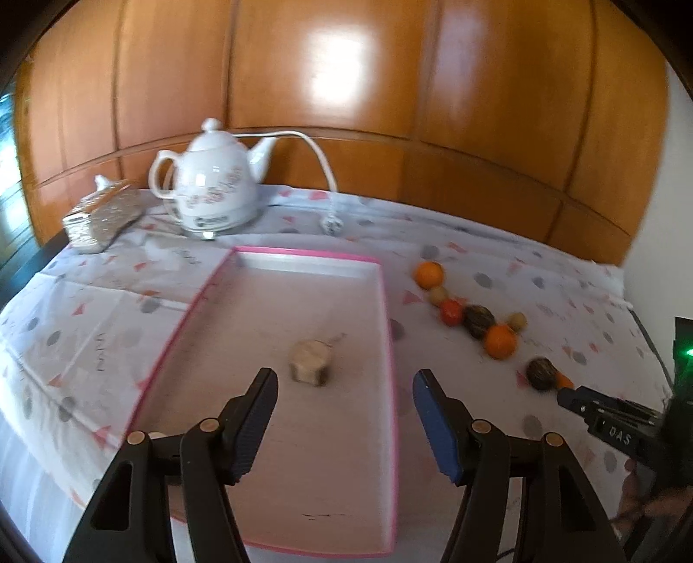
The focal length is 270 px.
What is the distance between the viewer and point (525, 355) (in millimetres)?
264

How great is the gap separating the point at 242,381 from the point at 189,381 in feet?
0.164

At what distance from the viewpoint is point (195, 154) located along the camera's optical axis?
12.48 inches

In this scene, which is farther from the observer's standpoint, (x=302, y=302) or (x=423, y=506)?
(x=302, y=302)

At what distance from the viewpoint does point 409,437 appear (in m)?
0.182

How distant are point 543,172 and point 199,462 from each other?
2.187ft

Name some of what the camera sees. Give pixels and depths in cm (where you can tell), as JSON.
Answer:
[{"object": "pink-rimmed shallow tray", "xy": [381, 315]}, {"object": "wooden panel wall", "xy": [390, 87], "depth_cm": 35.8}, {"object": "dark brown fruit", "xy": [542, 373], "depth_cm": 22.0}, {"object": "white teapot", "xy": [215, 182], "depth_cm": 33.6}, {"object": "glittery box", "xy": [102, 215]}]

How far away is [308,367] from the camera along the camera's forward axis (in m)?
0.195

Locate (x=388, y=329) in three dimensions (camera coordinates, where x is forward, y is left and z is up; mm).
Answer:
(226, -38, -24)

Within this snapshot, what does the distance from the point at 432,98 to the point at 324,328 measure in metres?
0.448

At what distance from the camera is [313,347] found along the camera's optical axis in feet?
0.686

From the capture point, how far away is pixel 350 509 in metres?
0.135

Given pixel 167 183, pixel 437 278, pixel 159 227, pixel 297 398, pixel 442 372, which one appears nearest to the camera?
pixel 297 398

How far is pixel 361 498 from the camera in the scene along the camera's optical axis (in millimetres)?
142

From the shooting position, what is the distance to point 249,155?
368 mm

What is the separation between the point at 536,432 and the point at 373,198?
0.459 meters

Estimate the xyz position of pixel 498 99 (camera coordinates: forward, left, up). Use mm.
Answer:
(330, -294, 384)

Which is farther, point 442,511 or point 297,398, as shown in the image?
point 297,398
